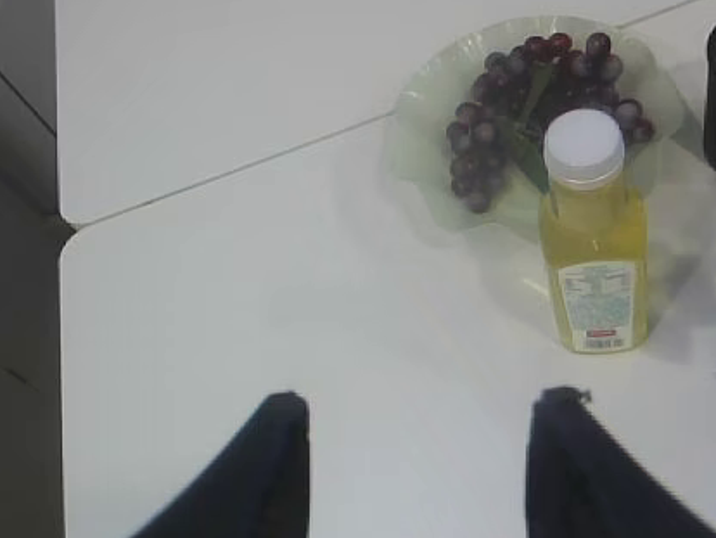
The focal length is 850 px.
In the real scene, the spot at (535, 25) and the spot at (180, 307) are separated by 0.369 meters, point to point.
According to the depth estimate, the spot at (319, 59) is 0.806 meters from the camera.
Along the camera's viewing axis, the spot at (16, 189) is 1.547 meters out.
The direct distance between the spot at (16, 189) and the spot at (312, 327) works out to 1.074 meters.
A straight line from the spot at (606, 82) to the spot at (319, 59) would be 0.297 meters long.
